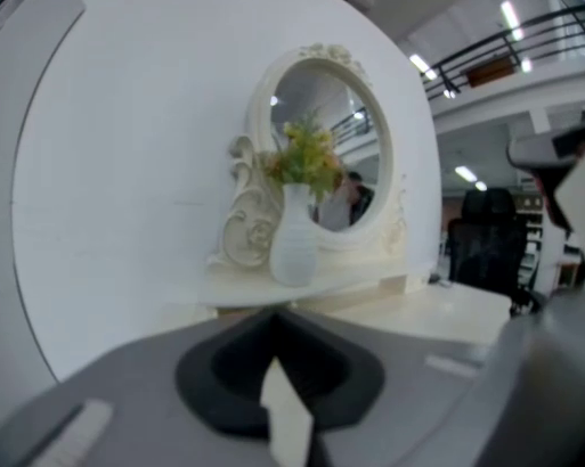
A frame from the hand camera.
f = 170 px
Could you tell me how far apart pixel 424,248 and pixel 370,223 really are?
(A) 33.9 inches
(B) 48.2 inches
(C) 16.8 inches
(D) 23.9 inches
(C) 16.8 inches
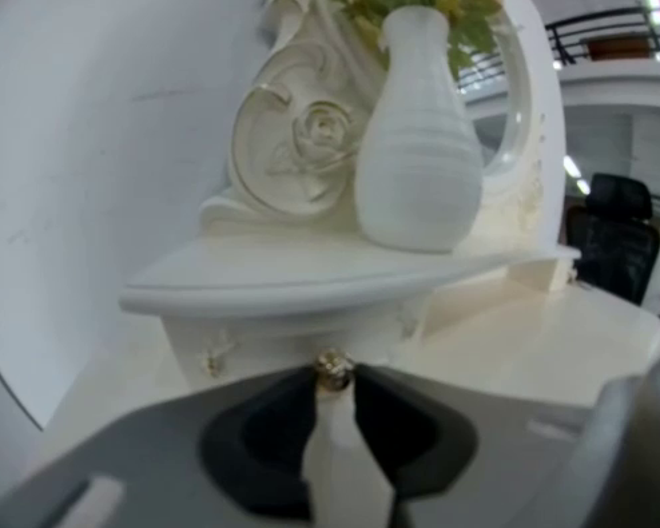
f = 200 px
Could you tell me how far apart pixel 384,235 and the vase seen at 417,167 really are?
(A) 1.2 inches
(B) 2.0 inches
(B) 2.0 inches
